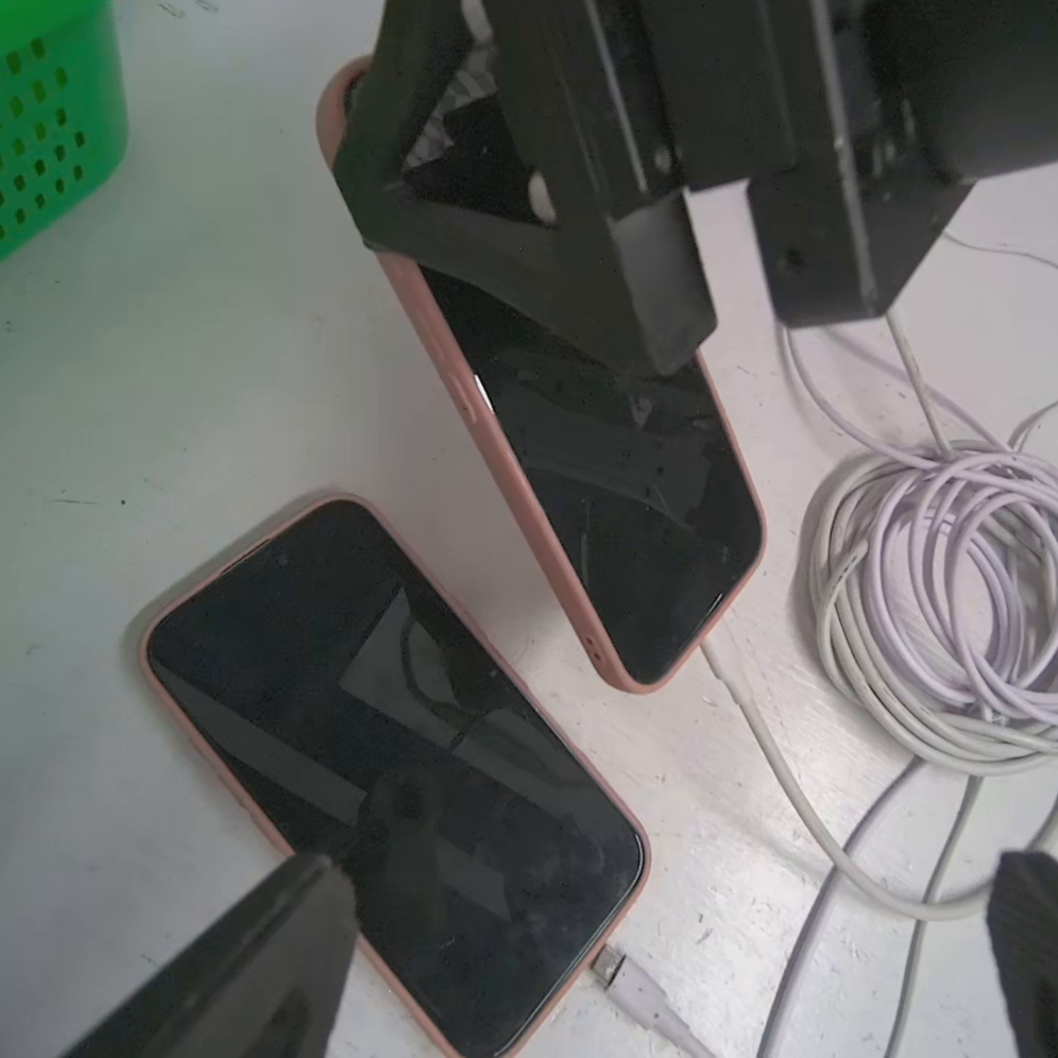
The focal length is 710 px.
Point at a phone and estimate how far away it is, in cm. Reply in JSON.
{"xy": [374, 732], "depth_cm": 20.6}
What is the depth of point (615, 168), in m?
0.09
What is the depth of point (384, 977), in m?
0.19
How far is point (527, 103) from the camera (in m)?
0.09
